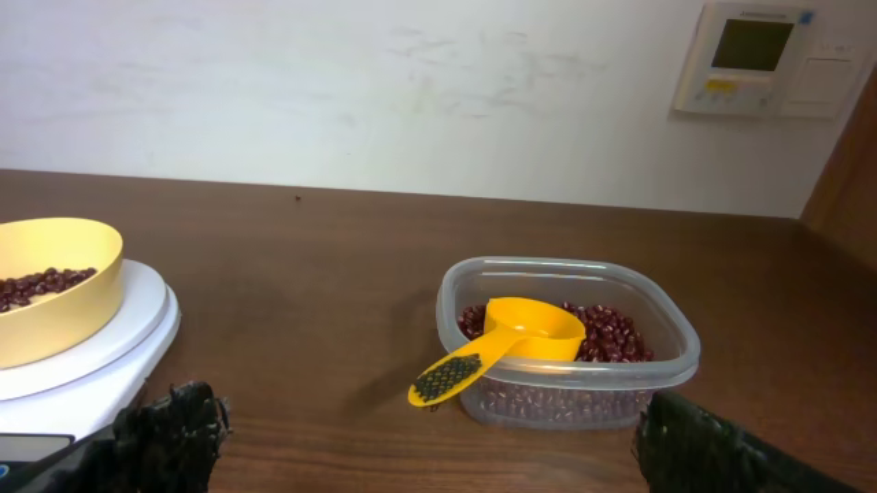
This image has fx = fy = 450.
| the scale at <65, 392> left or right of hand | Left |
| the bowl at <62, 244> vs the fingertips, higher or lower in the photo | Higher |
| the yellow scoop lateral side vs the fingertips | Right |
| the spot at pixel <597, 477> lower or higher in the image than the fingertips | Lower |
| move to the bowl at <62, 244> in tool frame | 0.273 m to the left / 0.061 m down / 0.219 m forward |
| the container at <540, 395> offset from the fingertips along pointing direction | 0.135 m |
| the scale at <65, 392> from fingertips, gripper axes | 0.223 m to the left / 0.119 m down / 0.131 m forward |
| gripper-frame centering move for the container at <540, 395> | 0.063 m to the right / 0.122 m down |
